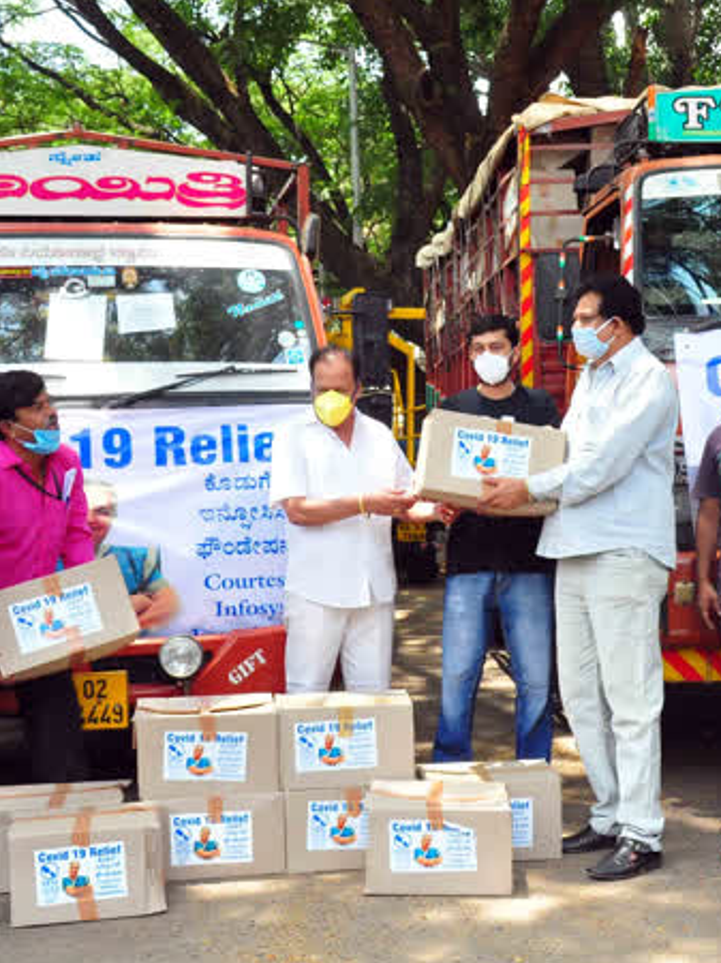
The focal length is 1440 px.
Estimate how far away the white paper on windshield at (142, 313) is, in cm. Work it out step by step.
Endpoints: (115, 314), (175, 310)
Physical span ≈ 26.5 cm
Span in pixels = sqrt((175 - 115)^2 + (314 - 310)^2) = 60 px
Distance = focal length * physical span / span in pixels = 1440 * 26.5 / 60 = 636.0 cm
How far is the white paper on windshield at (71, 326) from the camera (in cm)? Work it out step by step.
Endpoints: (75, 294), (75, 362)
Physical span ≈ 29.9 cm
Span in pixels = 362 - 294 = 68 px
Distance = focal length * physical span / span in pixels = 1440 * 29.9 / 68 = 633.2 cm
